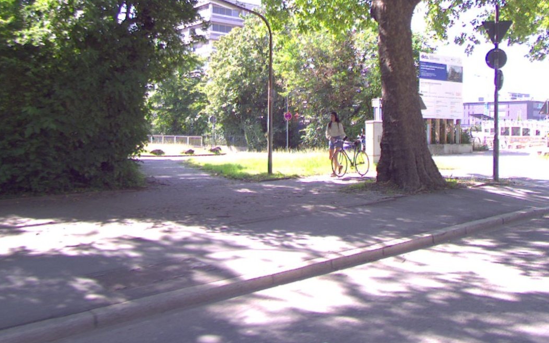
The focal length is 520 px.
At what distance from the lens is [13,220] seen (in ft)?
24.8

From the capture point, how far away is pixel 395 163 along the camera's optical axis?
38.9ft

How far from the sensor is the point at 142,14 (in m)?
10.6

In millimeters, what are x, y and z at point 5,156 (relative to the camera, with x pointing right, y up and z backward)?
(-5156, 275, -9783)

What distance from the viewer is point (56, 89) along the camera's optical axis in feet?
30.0

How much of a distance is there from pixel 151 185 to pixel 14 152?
10.6 feet

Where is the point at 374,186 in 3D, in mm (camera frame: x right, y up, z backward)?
(2180, -298, -11555)

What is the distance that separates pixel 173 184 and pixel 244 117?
111 ft

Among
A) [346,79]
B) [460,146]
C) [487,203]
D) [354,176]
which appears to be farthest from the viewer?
[346,79]

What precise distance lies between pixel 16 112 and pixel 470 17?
17.9 m

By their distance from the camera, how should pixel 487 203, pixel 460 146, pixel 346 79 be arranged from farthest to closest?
pixel 346 79
pixel 460 146
pixel 487 203

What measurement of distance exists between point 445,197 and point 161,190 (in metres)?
5.70

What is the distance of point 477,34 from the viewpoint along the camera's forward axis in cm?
1922

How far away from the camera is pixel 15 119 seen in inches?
373

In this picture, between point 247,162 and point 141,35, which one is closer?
point 141,35

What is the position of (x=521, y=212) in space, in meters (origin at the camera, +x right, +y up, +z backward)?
(4.35, -0.69, -9.49)

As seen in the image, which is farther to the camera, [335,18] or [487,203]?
[335,18]

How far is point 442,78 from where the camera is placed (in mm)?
35753

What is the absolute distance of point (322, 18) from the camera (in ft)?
58.2

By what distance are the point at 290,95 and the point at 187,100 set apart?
21.9 metres

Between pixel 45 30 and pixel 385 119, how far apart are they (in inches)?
294

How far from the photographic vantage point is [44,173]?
9.25 m

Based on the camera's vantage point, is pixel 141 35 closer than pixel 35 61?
No
